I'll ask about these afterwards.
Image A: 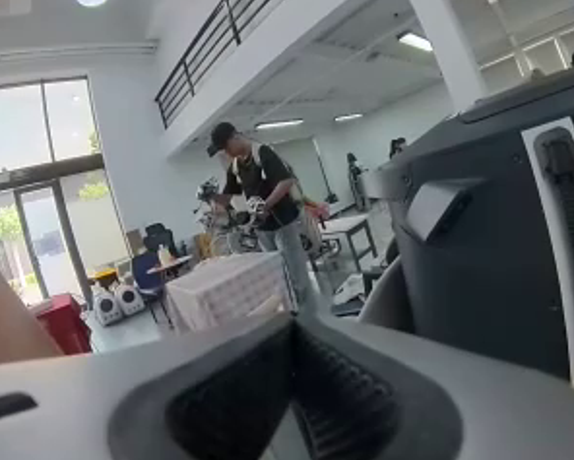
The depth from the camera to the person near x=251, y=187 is 1.99 m.
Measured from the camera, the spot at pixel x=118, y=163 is 4.67 m away.
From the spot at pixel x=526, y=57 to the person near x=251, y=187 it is 5.34 m.
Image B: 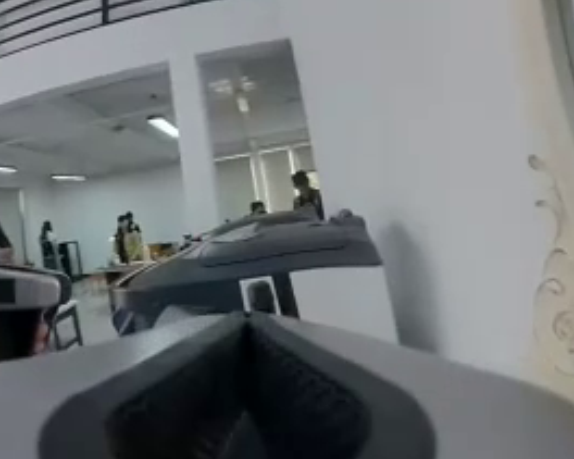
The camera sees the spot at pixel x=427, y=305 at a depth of 0.91 m.
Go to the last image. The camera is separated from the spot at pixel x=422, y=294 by 0.93 m.
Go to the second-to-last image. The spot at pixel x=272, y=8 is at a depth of 2.64 m.
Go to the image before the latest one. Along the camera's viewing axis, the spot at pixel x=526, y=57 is 3.58 m out.
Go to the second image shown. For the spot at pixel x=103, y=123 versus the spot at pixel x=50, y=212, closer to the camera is the spot at pixel x=103, y=123.
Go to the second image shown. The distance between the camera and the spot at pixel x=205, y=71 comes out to 2.65 m.
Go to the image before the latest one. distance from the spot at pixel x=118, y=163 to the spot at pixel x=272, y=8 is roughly 3.71 m
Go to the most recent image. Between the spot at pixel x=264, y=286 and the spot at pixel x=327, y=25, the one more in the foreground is the spot at pixel x=264, y=286.
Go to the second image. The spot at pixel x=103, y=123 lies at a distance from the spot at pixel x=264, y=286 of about 3.79 m.
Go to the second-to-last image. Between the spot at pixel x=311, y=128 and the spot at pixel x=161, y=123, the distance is 2.96 m.
